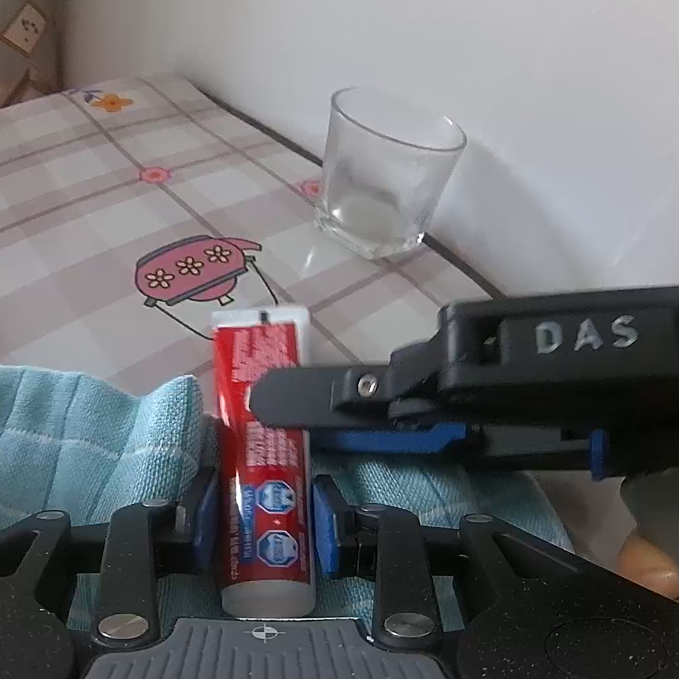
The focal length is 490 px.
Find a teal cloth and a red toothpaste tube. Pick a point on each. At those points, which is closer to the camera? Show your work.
Teal cloth: at (31, 441), depth ≈ 15.4 cm
Red toothpaste tube: at (263, 545), depth ≈ 12.3 cm
Depths: 12.3 < 15.4
Closer: red toothpaste tube
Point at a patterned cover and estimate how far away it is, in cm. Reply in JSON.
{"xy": [77, 223], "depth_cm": 24.6}
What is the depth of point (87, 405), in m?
0.162
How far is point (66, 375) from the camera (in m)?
0.167
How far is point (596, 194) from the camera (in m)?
0.199
